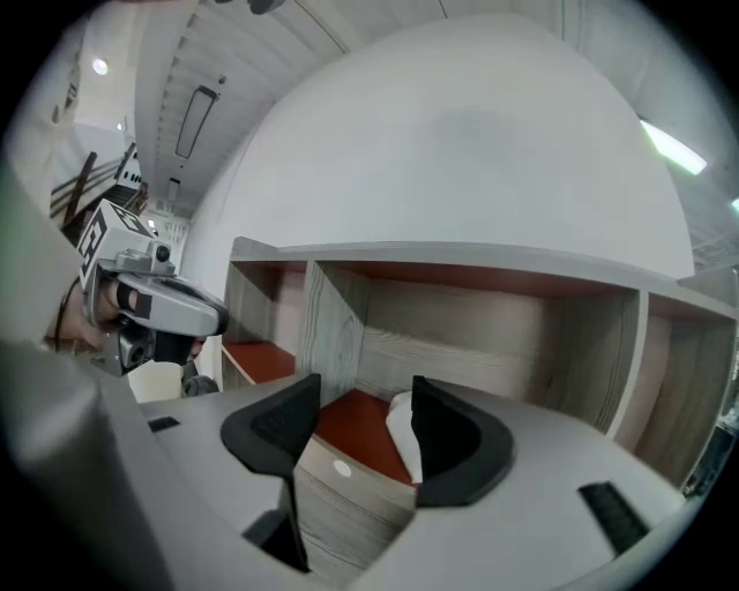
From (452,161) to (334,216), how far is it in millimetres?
268

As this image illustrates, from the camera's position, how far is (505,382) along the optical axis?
0.194 m

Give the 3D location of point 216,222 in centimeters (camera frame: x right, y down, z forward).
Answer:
(-118.6, -53.0, 101.4)

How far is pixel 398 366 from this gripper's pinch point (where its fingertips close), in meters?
0.186

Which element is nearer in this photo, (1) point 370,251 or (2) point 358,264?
(1) point 370,251

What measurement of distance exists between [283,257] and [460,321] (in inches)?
10.68

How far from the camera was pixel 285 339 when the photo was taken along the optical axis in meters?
0.410

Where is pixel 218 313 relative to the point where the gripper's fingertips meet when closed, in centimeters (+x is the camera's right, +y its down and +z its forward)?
(-11.6, -3.6, 0.6)

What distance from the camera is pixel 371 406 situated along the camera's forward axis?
248 millimetres

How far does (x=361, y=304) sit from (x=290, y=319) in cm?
22.3

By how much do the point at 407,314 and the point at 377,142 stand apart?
40.3 cm

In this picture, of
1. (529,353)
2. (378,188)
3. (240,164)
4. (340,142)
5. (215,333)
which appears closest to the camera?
(215,333)

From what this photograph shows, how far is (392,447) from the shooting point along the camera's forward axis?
0.165 metres

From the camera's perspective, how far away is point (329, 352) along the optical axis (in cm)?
23.5

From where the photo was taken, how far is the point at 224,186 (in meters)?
1.130

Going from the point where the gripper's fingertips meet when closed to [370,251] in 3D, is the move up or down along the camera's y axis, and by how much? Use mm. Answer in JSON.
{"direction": "up", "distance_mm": 91}

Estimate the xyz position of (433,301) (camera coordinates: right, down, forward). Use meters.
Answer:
(0.093, 0.015, 0.257)

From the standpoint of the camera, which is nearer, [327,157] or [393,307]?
[393,307]

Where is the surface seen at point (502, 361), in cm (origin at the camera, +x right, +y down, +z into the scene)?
(18.1, 9.7, 20.0)

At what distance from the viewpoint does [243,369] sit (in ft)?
0.882

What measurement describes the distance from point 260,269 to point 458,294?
46.0 cm

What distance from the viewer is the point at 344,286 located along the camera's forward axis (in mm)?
250

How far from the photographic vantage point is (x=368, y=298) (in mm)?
310

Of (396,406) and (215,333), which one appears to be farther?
(396,406)

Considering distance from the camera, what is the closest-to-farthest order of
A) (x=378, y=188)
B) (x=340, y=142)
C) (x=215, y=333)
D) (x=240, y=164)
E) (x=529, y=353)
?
(x=215, y=333) → (x=529, y=353) → (x=378, y=188) → (x=340, y=142) → (x=240, y=164)

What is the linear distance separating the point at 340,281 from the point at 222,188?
188.1 cm

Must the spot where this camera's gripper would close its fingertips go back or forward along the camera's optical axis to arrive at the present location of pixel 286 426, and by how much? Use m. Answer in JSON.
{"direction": "back", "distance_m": 0.049}
